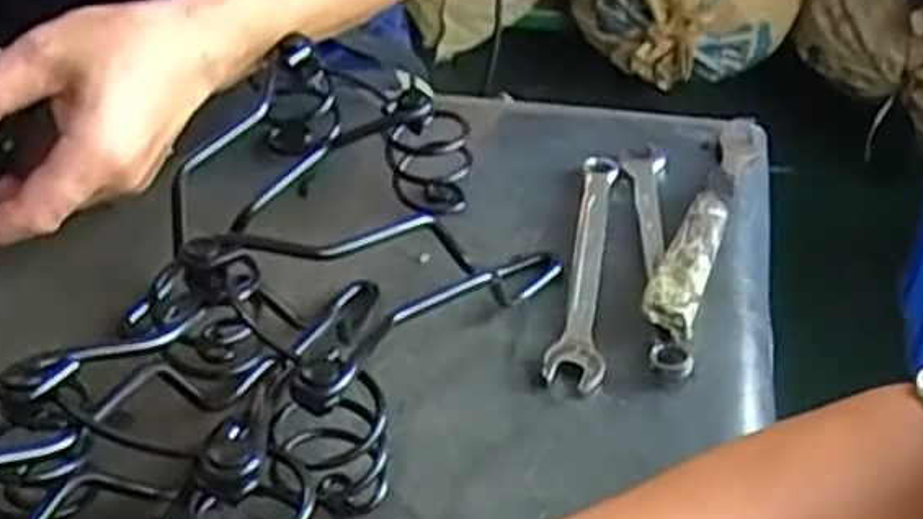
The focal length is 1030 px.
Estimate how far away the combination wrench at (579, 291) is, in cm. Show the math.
Opposite edges: (620, 168), (576, 385)
Physical span across the view ≈ 11.1 cm
Span in the image = √((620 − 576)² + (385 − 168)²) = 221 px
Depth = focal length × physical span ÷ span in the image = 1030 × 11.1 ÷ 221 = 51.7 cm
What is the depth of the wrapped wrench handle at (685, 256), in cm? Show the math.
Opposite edges: (708, 188), (664, 330)
Physical span across the view ≈ 7.3 cm
Span in the image = √((708 − 664)² + (330 − 188)²) = 149 px
Depth = focal length × physical span ÷ span in the image = 1030 × 7.3 ÷ 149 = 50.5 cm
